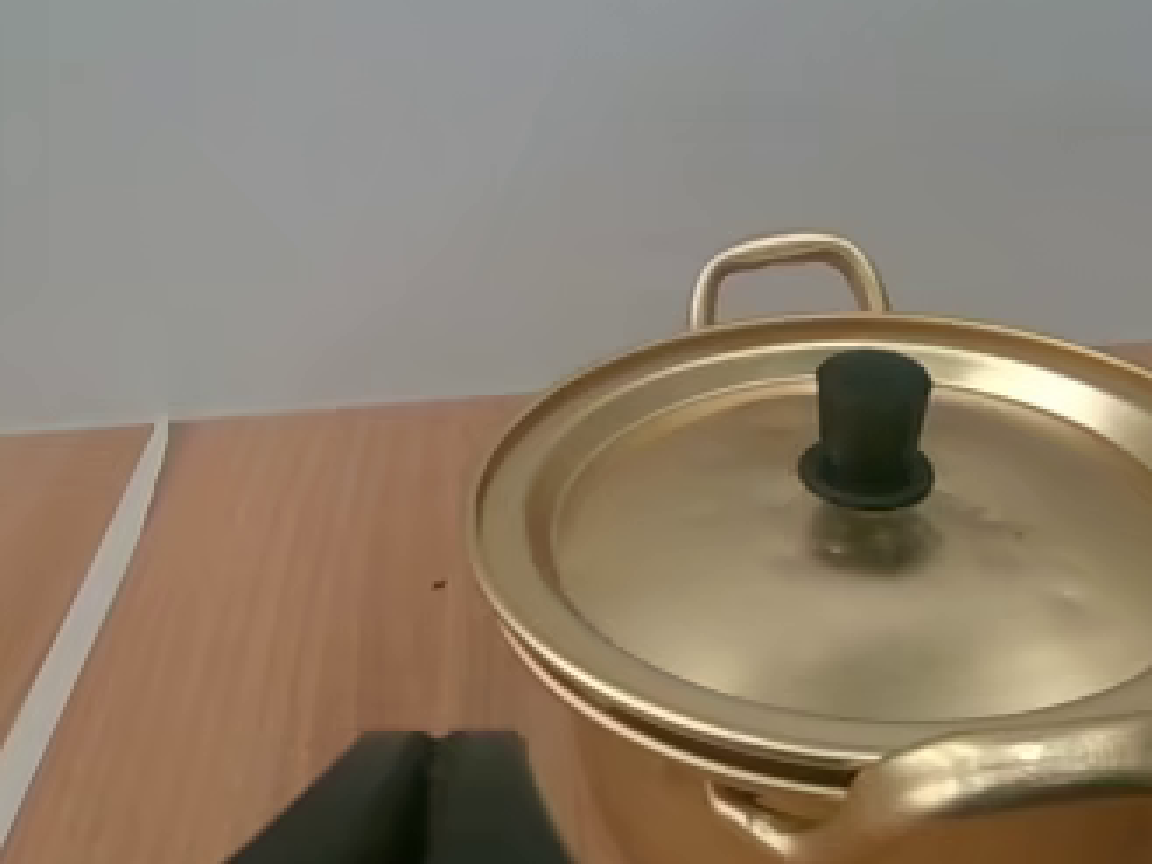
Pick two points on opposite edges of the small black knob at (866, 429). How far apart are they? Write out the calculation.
Physical size ≈ 3.2 cm
Opposite edges: (866, 351), (866, 508)
Apparent size = 508 - 351 = 157 px
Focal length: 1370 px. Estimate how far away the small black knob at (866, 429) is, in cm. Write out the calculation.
Distance = focal length × physical size / apparent size = 1370 × 3.2 / 157 = 27.9 cm
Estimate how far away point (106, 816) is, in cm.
32.5
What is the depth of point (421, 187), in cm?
46.3
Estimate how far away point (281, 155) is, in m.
0.46
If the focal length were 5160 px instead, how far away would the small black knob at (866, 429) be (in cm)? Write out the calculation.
Distance = focal length × physical size / apparent size = 5160 × 3.2 / 157 = 105.2 cm
